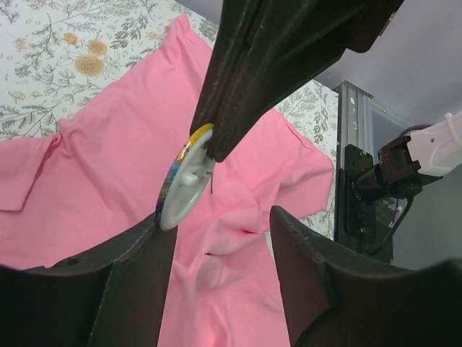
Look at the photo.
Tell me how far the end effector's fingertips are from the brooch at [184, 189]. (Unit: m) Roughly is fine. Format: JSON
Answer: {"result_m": 0.06}
